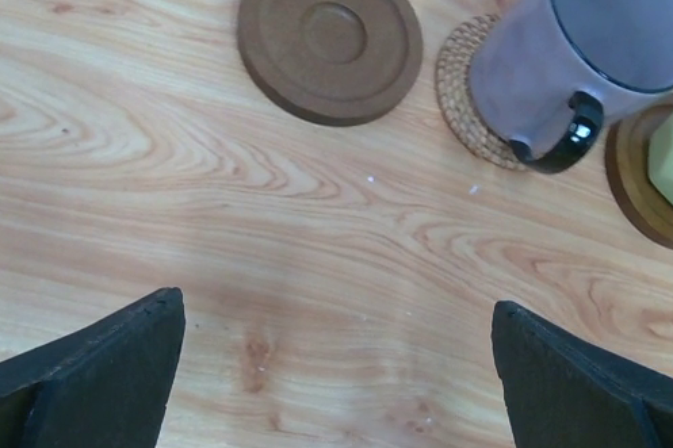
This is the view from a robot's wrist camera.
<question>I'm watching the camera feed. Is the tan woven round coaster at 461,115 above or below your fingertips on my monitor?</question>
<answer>above</answer>
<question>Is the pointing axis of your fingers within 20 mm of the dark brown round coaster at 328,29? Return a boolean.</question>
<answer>false</answer>
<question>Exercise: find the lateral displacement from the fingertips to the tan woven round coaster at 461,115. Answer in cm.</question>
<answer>right: 7.0 cm</answer>
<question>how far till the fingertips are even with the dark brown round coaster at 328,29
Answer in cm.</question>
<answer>21.0 cm</answer>
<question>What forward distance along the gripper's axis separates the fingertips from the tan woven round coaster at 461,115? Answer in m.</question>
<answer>0.184 m</answer>
